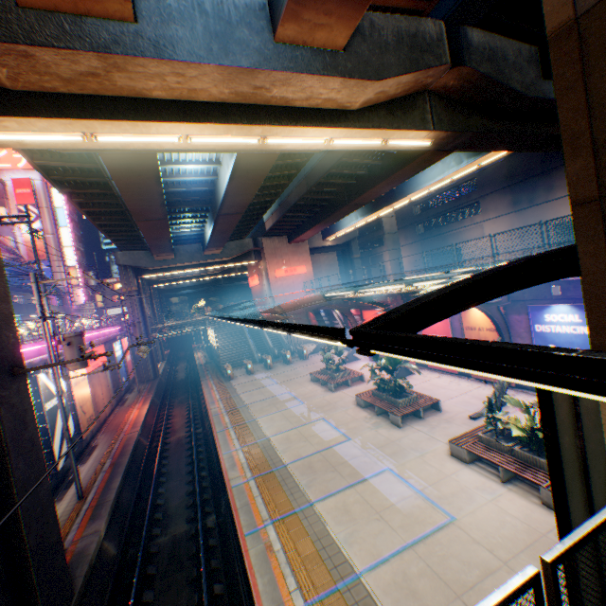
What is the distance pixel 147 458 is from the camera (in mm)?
19031

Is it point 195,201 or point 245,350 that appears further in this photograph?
point 245,350

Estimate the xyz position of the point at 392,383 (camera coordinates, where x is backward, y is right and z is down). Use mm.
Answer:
(-16562, 4891, 4425)

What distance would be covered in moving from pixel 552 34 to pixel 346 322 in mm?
29743

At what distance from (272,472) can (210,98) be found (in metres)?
13.6

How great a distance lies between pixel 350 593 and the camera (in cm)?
716

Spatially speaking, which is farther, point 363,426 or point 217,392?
point 217,392

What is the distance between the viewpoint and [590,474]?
4.14 meters

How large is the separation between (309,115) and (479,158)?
16.2 metres

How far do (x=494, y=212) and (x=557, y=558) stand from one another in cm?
4197

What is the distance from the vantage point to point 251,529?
971 cm

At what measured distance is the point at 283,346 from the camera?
38000 millimetres

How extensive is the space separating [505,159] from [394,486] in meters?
38.1

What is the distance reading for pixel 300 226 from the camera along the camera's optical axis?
36625 millimetres

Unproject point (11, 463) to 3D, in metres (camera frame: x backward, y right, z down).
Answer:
(-6.94, -6.67, 3.67)

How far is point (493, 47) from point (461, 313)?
1256cm

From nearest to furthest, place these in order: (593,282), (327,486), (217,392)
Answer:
(593,282)
(327,486)
(217,392)

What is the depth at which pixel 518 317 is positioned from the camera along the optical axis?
603 inches

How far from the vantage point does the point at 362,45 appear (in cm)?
902

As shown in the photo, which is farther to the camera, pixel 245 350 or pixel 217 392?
pixel 245 350

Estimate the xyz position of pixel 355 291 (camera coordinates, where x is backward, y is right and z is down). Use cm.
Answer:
(-917, 159, -36)

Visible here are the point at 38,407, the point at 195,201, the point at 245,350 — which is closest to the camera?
the point at 38,407

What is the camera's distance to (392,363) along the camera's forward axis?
622 inches
